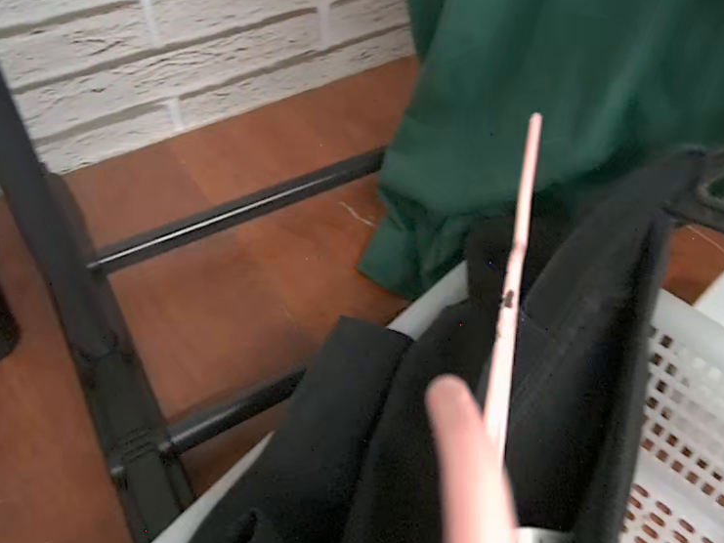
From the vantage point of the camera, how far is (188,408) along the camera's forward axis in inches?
18.08

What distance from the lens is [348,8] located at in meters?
0.694

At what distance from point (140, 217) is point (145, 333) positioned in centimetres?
11.6

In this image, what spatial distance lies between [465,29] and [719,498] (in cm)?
31.5

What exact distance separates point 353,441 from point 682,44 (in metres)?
0.252

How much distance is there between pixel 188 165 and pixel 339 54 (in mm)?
215

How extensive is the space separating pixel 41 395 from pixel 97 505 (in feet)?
0.303

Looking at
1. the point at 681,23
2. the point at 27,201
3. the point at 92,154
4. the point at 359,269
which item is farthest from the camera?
the point at 92,154

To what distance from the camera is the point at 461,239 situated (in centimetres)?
46.3

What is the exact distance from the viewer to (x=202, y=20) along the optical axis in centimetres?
62.1

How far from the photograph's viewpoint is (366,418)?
33.1 cm

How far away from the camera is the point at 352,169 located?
570 mm

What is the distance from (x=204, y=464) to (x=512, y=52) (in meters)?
0.309

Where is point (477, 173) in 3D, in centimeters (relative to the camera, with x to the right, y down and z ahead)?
(7.6, -5.9, 41.7)

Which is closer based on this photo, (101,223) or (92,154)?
(101,223)

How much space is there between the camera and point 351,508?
31.1 centimetres

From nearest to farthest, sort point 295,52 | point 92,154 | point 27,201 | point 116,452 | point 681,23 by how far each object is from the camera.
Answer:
point 681,23 → point 27,201 → point 116,452 → point 92,154 → point 295,52

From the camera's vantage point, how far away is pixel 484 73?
41.2 cm

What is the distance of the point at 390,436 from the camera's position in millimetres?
316

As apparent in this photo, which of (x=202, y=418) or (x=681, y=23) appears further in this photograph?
(x=202, y=418)

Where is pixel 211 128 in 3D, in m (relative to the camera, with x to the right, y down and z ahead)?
(-0.140, -0.130, 0.648)

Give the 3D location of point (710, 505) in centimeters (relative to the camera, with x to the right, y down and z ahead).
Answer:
(21.6, 13.5, 38.8)

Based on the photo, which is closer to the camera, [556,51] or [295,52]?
[556,51]
